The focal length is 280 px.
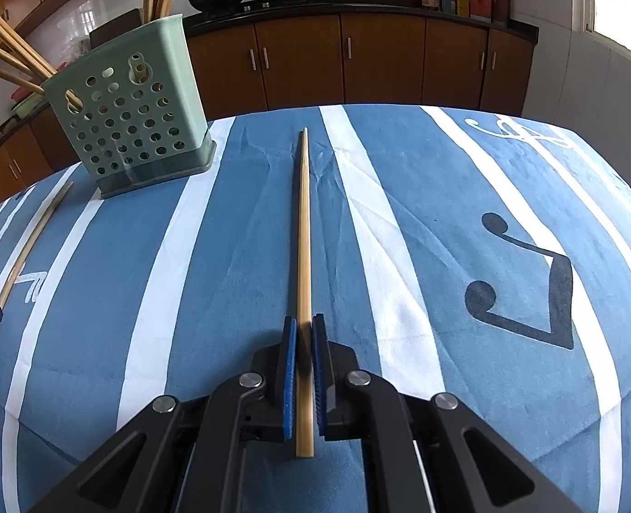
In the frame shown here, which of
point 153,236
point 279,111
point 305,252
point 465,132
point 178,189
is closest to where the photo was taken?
point 305,252

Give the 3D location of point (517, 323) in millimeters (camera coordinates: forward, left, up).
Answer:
(124, -113, -37)

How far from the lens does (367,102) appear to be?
126.7 cm

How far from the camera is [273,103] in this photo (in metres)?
1.234

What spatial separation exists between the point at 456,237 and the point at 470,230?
0.60 inches

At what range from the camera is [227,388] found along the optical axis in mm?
68

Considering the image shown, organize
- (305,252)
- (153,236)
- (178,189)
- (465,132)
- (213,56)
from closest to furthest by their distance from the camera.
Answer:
(305,252)
(153,236)
(178,189)
(465,132)
(213,56)

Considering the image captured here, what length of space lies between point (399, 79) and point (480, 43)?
1.773 feet

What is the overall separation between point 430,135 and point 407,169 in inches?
3.30

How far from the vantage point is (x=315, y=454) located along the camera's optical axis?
0.315 ft

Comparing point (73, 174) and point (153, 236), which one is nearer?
point (153, 236)

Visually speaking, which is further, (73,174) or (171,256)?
(73,174)

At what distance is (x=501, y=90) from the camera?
115.2cm

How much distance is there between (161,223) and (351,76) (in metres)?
1.312

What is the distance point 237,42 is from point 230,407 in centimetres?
138.2

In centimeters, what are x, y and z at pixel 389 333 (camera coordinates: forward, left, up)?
(13.0, -3.6, -3.7)

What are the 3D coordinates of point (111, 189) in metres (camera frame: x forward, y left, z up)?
(0.226, 0.207, 0.068)

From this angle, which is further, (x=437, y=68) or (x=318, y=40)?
(x=437, y=68)

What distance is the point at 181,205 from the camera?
205 millimetres

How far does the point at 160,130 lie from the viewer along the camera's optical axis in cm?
19.4

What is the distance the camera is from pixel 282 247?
169 mm

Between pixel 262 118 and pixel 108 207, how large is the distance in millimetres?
200

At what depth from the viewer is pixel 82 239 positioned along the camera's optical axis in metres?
0.192
